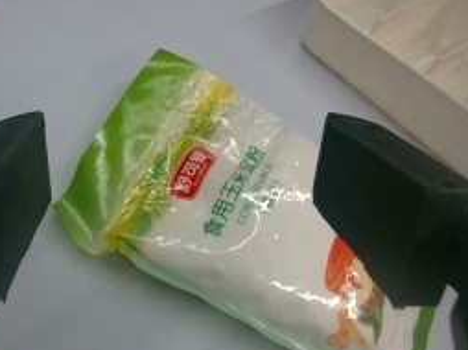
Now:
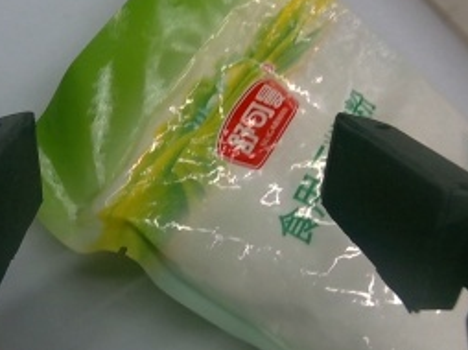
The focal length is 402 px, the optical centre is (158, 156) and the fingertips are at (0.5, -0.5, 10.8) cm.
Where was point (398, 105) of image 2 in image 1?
[279, 151]
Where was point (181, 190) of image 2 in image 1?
[148, 216]
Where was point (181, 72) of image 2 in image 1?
[145, 150]
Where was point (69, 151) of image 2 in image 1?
[86, 203]
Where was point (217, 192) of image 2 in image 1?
[168, 215]
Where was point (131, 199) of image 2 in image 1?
[121, 224]
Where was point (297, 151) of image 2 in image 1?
[213, 186]
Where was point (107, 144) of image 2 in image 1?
[107, 196]
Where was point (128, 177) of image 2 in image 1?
[119, 213]
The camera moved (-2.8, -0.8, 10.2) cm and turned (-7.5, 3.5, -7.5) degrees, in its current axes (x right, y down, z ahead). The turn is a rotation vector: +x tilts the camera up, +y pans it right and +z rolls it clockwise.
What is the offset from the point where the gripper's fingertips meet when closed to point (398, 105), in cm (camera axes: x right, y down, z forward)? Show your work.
Match in image 1: (279, 151)
Lens distortion: small
With the camera's turn undone = (279, 151) rotated by (7.5, -3.5, 7.5) degrees = (257, 113)
Parallax in x = 257 - 398 = -141 px
Pixels from centre = 257 - 158 = 99 px
Depth = (focal length * move right - pixels from centre * move ahead) / parallax = (402 * (-2.8) - 99 * 10.2) / (-141) = (-1125.6 - 1009.8) / (-141) = -2135.4 / (-141) = 15.1 cm
Right of the camera = (x - centre x) * depth / focal length = (398 - 158) * 15.1 / 402 = 9.0 cm
Down from the camera = (y - centre y) * depth / focal length = (105 - 156) * 15.1 / 402 = -1.9 cm
From the fingertips = (right, down, depth) - fingertips = (9.0, -1.9, 15.1) - (0.5, -0.5, 10.8) = (8.5, -1.4, 4.3) cm
Between the fingers? no
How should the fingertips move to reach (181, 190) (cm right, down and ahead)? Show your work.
Match in image 1: (148, 216)
Lens distortion: small
With the camera's turn undone = (148, 216) rotated by (7.5, -3.5, 7.5) degrees = (119, 160)
Parallax in x = 119 - 181 = -62 px
Pixels from centre = 119 - 158 = -39 px
Depth = (focal length * move right - pixels from centre * move ahead) / parallax = (402 * (-2.8) - (-39) * 10.2) / (-62) = (-1125.6 - (-397.8)) / (-62) = -727.8 / (-62) = 11.7 cm
Right of the camera = (x - centre x) * depth / focal length = (181 - 158) * 11.7 / 402 = 0.7 cm
Down from the camera = (y - centre y) * depth / focal length = (190 - 156) * 11.7 / 402 = 1.0 cm
From the fingertips = (right, down, depth) - fingertips = (0.7, 1.0, 11.7) - (0.5, -0.5, 10.8) = (0.2, 1.5, 0.9) cm
Between the fingers? maybe
